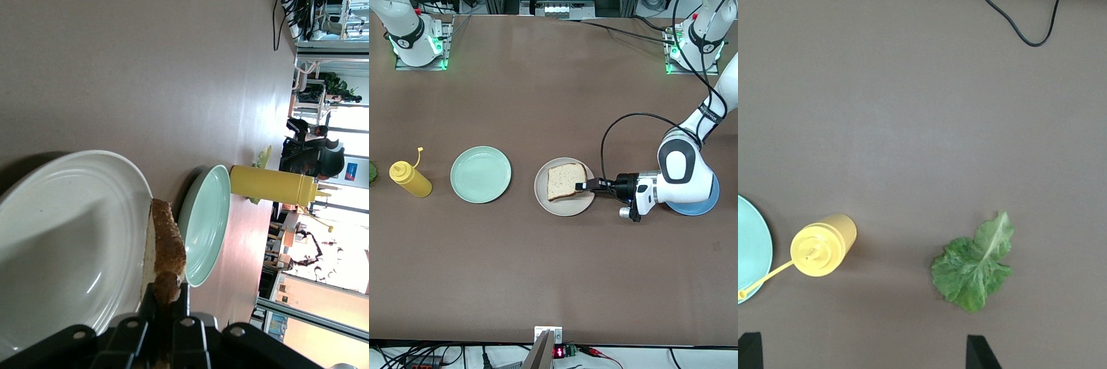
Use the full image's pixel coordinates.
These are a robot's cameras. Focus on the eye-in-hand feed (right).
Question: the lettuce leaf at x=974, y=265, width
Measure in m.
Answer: 0.107 m

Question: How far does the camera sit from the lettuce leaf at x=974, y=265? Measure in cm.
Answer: 56.1 cm

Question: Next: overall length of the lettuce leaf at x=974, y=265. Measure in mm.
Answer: 167 mm

